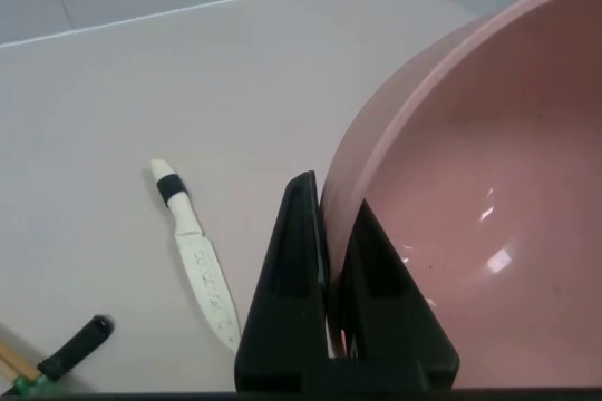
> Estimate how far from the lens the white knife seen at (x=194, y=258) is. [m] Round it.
The white knife seen at (x=194, y=258) sits about 0.29 m away.
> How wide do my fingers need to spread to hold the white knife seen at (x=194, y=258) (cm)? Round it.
roughly 3 cm
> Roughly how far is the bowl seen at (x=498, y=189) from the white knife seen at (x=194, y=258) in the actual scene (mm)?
It's about 224 mm.
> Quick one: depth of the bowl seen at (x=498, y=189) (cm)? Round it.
It's 15 cm away.
